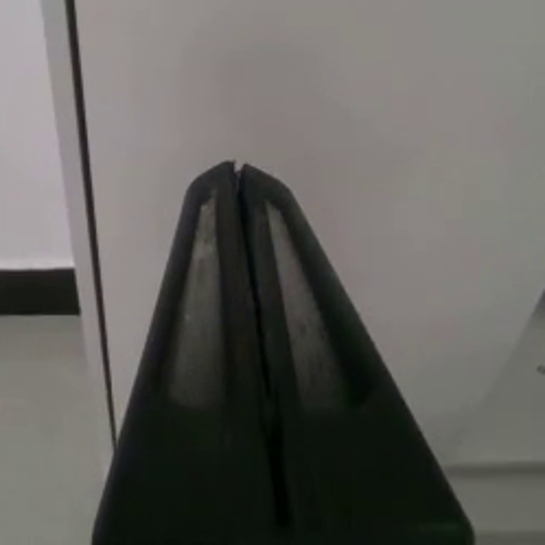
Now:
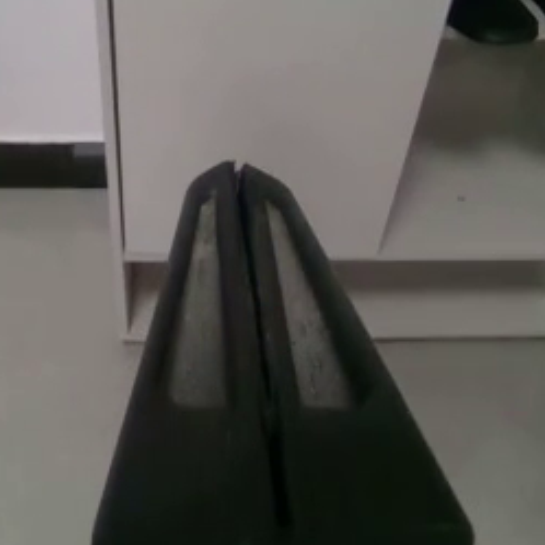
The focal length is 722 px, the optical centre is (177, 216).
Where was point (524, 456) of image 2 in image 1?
out of view
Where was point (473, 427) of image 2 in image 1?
out of view
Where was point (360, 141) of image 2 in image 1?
[433, 364]
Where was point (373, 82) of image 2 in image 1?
[459, 303]
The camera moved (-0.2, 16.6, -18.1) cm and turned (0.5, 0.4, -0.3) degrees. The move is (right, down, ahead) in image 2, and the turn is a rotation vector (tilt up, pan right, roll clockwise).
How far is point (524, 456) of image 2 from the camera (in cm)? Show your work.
Match in image 1: out of view, so can't triangulate
Depth ≈ 76.7 cm
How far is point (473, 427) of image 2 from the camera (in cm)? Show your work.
Match in image 1: out of view, so can't triangulate
Depth ≈ 79.1 cm
